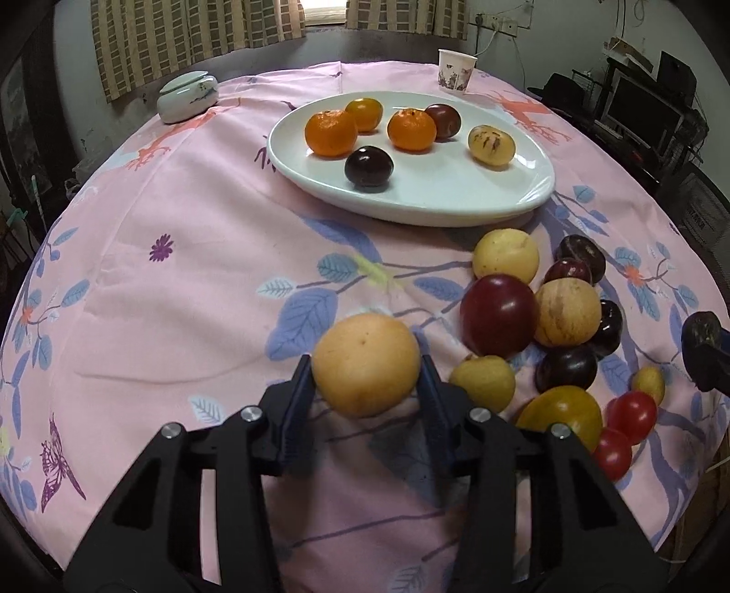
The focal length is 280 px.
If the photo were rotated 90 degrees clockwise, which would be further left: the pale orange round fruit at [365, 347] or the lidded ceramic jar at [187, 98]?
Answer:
The pale orange round fruit
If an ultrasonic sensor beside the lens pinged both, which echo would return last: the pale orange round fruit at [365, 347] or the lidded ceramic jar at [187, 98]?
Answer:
The lidded ceramic jar
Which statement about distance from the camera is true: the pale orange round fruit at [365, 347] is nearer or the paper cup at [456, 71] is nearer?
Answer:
The pale orange round fruit is nearer
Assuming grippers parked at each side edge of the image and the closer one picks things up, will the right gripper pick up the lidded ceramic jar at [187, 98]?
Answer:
No
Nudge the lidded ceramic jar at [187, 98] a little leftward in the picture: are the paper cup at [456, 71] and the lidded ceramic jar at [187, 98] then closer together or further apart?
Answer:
Further apart
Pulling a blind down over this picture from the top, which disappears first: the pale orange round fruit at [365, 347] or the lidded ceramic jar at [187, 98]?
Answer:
The lidded ceramic jar
